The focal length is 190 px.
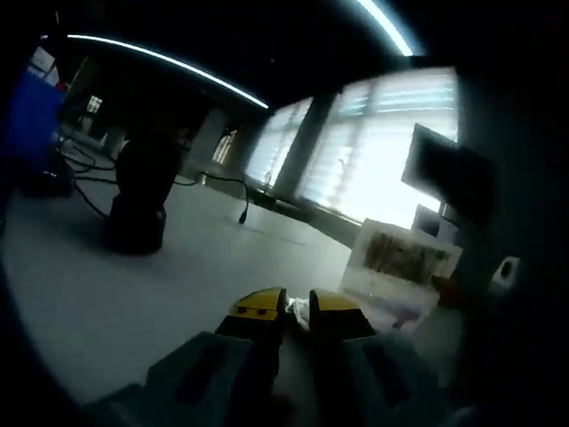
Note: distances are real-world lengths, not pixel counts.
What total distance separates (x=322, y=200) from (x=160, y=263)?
6.807ft

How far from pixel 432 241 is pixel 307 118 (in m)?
3.217

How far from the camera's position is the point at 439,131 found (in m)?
1.198

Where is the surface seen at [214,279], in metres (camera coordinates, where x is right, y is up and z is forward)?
(-0.089, -0.084, 0.221)

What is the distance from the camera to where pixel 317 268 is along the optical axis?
467mm

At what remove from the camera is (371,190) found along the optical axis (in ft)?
5.595

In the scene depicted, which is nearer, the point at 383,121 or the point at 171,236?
the point at 171,236

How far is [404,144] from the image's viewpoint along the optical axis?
4.960 ft

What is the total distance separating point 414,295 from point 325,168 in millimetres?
2237

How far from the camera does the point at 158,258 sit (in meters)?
0.194

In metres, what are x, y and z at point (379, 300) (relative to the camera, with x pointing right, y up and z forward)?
(0.125, -0.117, 0.213)

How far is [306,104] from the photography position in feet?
10.463

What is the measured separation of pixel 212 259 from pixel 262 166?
3.529m

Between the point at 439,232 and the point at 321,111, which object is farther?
the point at 321,111

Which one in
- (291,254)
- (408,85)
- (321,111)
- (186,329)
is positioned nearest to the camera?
(186,329)

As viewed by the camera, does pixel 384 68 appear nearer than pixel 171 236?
No

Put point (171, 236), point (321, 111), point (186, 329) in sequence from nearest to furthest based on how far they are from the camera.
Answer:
point (186, 329), point (171, 236), point (321, 111)

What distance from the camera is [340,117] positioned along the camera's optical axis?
92.49 inches

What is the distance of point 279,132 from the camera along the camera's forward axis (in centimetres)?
363.3

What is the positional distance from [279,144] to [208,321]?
3577mm

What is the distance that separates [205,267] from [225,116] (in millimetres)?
5445

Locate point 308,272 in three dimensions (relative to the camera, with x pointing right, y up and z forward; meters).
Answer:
(0.052, -0.131, 0.409)

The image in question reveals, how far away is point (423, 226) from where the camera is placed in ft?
2.693
